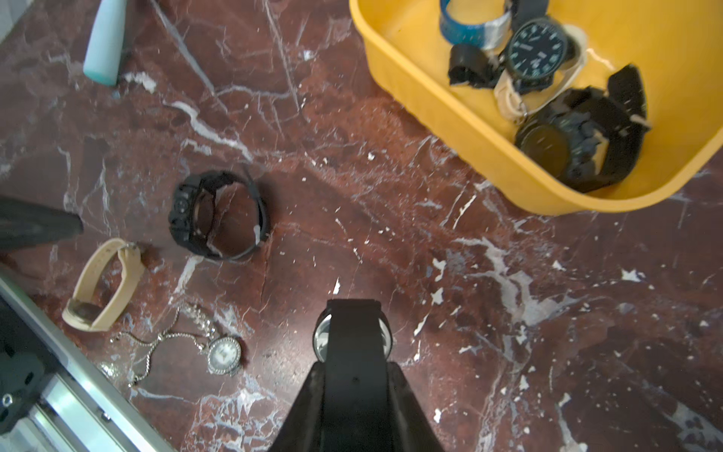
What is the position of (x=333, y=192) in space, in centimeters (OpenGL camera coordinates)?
(-1.7, 3.0, -23.2)

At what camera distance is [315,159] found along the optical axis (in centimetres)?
24.0

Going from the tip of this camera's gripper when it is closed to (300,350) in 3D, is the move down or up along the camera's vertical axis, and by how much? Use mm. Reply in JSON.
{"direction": "down", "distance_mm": 45}

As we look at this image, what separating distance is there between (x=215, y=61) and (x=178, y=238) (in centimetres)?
18.9

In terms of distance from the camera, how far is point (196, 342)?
218mm

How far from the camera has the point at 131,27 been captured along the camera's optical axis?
0.968ft

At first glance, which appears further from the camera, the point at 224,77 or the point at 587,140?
the point at 224,77

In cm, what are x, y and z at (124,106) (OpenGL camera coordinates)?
(-25.1, 12.5, -27.8)

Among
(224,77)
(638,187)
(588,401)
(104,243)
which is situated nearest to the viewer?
(638,187)

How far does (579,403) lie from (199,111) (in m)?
0.406

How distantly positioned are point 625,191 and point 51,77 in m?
0.565

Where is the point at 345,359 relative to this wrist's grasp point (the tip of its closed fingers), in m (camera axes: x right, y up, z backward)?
(-0.003, 0.009, 0.009)

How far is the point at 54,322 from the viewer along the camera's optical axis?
0.813 feet

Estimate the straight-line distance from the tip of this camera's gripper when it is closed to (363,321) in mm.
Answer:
17

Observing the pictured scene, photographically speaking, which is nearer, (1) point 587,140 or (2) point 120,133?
(1) point 587,140

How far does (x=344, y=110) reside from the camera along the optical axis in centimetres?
24.4

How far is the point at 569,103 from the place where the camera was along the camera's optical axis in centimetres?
18.7

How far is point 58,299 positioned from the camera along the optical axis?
0.822ft

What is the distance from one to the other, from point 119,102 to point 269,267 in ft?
0.818

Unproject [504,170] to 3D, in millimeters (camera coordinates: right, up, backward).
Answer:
(104, 37, -175)

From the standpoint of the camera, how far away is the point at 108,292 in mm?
245

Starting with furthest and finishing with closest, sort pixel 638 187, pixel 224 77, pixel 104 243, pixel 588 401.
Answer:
1. pixel 224 77
2. pixel 104 243
3. pixel 588 401
4. pixel 638 187

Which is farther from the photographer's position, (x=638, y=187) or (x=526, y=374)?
(x=526, y=374)

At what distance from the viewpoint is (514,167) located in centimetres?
16.2

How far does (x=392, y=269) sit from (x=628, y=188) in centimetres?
16.4

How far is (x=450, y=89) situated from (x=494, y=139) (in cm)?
9.9

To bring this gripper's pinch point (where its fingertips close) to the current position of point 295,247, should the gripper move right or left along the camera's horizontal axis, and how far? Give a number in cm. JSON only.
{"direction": "left", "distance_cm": 5.3}
